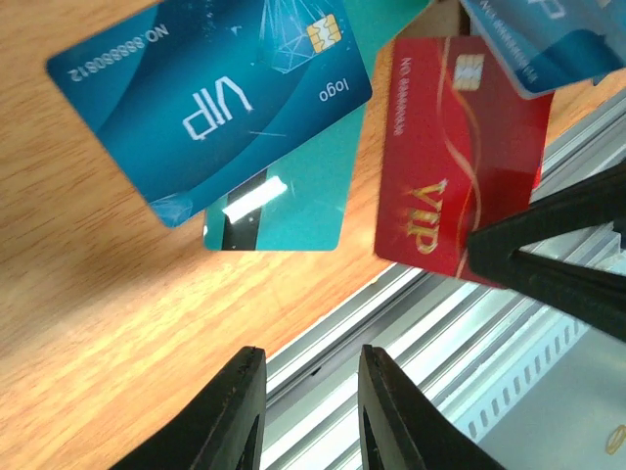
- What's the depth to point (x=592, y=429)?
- 14.1 inches
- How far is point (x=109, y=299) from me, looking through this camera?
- 4.6 inches
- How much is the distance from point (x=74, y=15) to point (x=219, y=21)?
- 1.4 inches
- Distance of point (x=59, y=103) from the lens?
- 3.8 inches
